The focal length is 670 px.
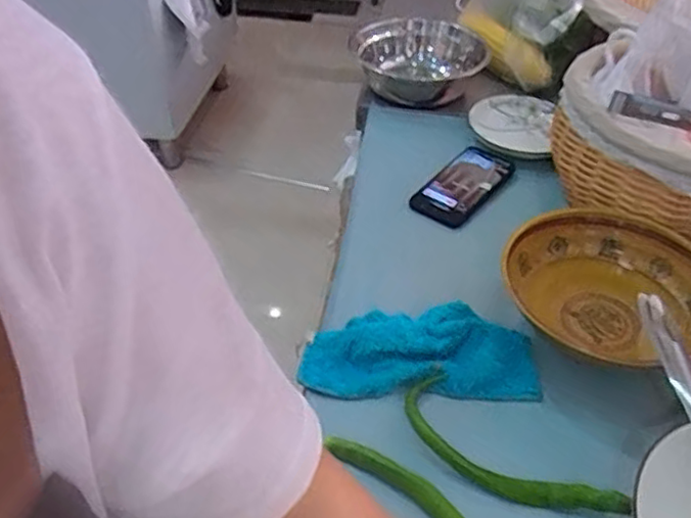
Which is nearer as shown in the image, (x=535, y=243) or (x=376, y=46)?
(x=535, y=243)

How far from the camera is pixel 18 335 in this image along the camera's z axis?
187mm

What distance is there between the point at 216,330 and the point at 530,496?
0.384 m

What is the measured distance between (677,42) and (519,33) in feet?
0.947

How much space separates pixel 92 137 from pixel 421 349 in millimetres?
462

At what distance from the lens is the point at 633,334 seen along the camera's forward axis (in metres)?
0.634

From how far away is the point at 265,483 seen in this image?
28.6 cm

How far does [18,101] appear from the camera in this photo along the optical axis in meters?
0.183

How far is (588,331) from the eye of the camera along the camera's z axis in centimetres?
64.6

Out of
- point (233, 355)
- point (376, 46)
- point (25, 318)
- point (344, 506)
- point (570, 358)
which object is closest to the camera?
point (25, 318)

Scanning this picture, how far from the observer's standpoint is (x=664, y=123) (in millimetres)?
738

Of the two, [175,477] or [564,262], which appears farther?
[564,262]

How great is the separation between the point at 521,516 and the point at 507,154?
1.698 ft

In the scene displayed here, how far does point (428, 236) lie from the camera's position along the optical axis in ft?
2.948

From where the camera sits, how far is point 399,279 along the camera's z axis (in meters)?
0.937

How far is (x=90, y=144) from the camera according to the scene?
20.5 centimetres

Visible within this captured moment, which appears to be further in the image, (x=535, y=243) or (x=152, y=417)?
(x=535, y=243)

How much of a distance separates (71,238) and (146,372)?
2.29 inches

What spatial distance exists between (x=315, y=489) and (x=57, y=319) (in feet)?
0.585

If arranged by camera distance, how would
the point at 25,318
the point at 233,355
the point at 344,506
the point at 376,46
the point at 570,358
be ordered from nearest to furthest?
the point at 25,318 → the point at 233,355 → the point at 344,506 → the point at 570,358 → the point at 376,46

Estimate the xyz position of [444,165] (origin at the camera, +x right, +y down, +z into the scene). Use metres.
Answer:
(0.135, -0.126, 0.901)

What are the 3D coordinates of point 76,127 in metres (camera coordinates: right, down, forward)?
(-0.078, -0.038, 0.201)

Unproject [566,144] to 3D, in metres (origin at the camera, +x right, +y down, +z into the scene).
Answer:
(0.263, -0.135, 0.781)
